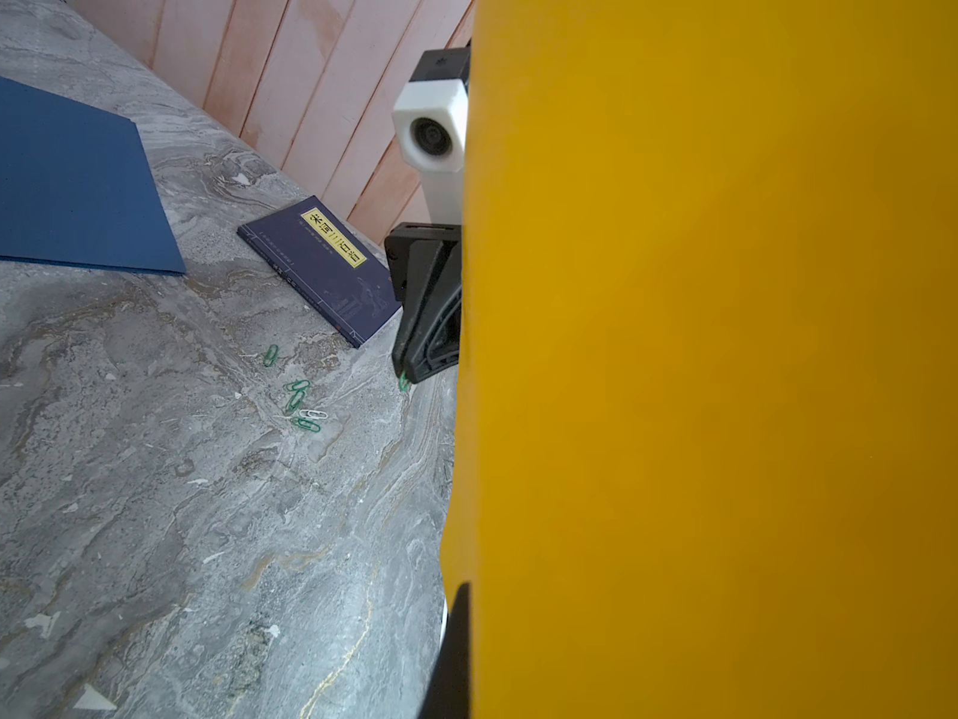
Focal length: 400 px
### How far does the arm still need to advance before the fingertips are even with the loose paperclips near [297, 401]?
27.5 cm more.

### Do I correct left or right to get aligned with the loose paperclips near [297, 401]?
Left, judging by the image.

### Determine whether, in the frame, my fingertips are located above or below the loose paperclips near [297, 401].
The fingertips appear below the loose paperclips near [297, 401] in the frame.

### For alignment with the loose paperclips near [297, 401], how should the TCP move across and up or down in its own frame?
It's 17.8 cm left and 11.7 cm down.

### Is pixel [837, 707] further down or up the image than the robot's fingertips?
In the image, pixel [837, 707] appears further down.

